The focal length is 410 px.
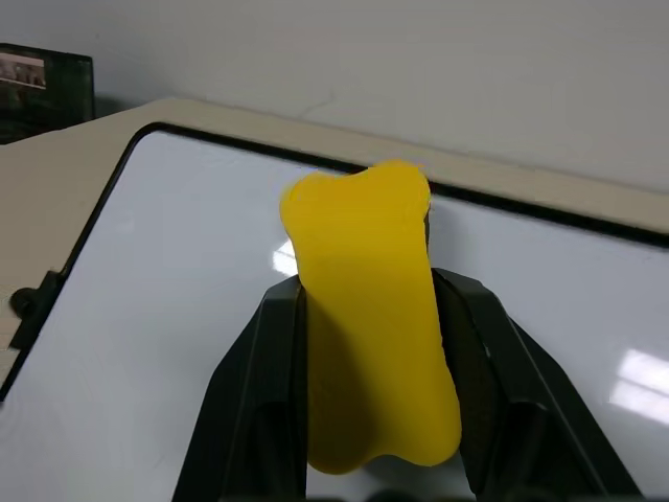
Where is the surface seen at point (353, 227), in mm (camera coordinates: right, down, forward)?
(6, -5, 95)

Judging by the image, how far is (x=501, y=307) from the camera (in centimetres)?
7.7

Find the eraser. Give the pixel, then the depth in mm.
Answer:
[371, 314], 86 mm

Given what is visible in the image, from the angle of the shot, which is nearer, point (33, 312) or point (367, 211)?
point (367, 211)

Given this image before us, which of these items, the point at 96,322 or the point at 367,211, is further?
the point at 96,322

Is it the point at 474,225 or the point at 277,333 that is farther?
the point at 474,225

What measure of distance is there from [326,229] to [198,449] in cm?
5.3

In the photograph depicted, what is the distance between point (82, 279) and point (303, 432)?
0.12m

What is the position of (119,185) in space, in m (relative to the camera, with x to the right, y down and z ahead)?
(-0.080, -0.025, 0.155)

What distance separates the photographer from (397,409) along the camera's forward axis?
84mm

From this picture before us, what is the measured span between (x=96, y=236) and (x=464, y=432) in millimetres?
141

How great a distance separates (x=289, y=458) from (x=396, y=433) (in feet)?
0.09

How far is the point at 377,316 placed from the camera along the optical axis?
0.283ft

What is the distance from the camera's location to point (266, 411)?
0.205 feet

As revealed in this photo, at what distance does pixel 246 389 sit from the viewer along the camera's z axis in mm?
64

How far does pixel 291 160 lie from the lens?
0.440 ft

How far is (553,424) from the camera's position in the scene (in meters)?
0.06

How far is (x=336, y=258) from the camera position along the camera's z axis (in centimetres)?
9.2
